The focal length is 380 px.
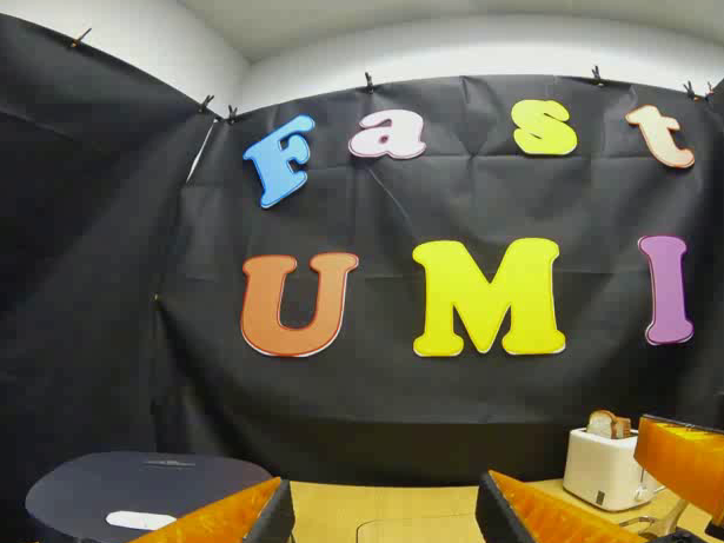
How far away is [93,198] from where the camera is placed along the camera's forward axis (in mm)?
815

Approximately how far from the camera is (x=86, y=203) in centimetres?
79.7

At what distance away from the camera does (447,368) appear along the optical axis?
0.726 m

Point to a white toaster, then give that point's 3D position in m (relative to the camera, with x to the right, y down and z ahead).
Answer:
(608,468), at (0.394, 0.343, 0.422)

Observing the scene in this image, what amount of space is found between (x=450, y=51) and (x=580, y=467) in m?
1.704

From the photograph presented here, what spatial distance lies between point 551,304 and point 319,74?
5.036 ft

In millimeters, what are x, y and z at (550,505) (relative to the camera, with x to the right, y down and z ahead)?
(64, 89, 92)

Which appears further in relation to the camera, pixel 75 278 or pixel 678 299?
pixel 75 278

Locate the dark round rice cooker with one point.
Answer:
(146, 491)

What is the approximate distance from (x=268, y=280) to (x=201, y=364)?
1.007 feet

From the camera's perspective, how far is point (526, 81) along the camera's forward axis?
34.87 inches

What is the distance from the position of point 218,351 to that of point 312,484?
1.445 ft

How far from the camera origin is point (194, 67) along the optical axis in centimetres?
147.2

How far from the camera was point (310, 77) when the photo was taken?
155.7cm

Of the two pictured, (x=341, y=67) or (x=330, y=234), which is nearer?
(x=330, y=234)

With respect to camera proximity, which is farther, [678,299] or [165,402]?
[165,402]

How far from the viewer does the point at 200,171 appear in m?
1.116

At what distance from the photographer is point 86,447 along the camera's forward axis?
2.150 ft

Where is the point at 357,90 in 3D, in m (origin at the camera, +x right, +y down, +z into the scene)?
(-0.027, -0.668, 1.079)
